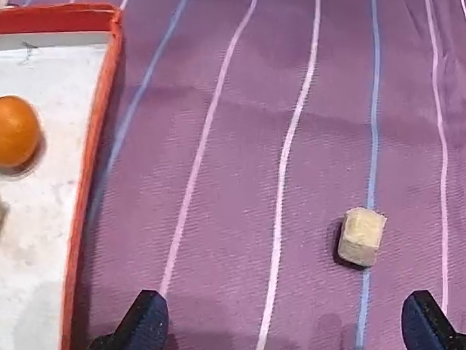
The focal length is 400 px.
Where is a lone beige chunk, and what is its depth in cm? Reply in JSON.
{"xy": [361, 236], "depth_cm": 16.7}
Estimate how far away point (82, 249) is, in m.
0.16
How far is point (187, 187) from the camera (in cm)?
18.4
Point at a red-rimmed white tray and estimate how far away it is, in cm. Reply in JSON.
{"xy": [95, 116], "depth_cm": 16.4}
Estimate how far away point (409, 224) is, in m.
0.20
